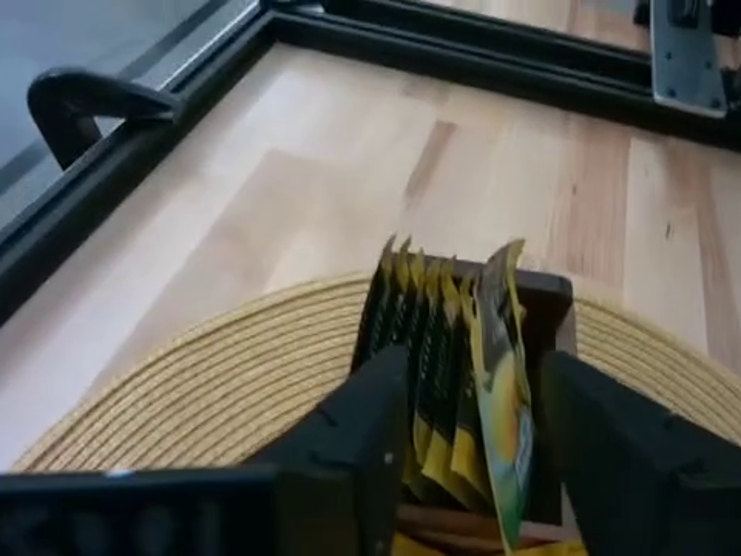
how far is the yellow sachet @ (497,371) in front of gripper along the direction its pointing
(Unit: cm) Leave out the unit.
2.3
Relative to the gripper's current aim, how far over and up or down is the yellow sachet @ (497,371)? (Unit: cm) Leave out the unit. Use signs: + is right and up.
(0.6, -1.4)
